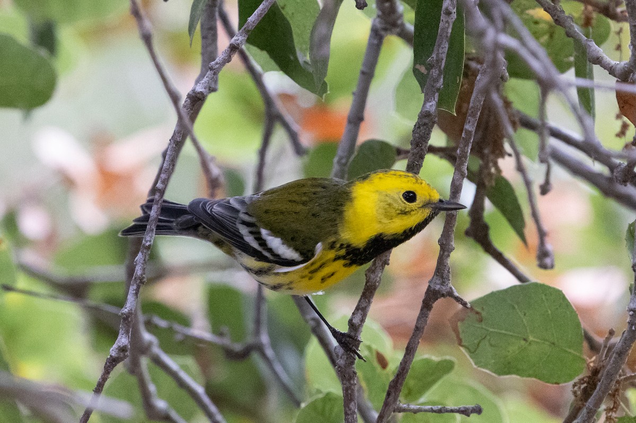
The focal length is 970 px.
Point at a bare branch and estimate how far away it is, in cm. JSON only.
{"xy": [358, 101], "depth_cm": 35.0}
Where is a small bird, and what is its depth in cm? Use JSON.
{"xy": [306, 228], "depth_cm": 36.7}
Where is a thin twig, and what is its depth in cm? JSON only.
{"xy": [532, 200], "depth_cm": 31.7}
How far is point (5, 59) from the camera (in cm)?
34.8
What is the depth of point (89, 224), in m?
0.49
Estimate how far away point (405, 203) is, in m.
0.34
